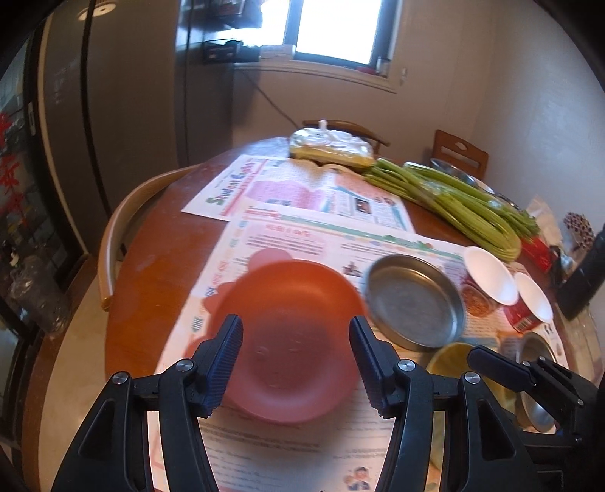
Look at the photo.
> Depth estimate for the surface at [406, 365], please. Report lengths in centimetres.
Approx. 7.4cm.
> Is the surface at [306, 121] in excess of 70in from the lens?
No.
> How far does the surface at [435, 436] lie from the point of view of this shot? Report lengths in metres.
Approx. 0.138m.
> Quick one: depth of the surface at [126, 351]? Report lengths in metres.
Approx. 0.164m.
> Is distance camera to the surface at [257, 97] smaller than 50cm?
No.
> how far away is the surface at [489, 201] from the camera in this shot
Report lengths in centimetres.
Approx. 41.4cm.
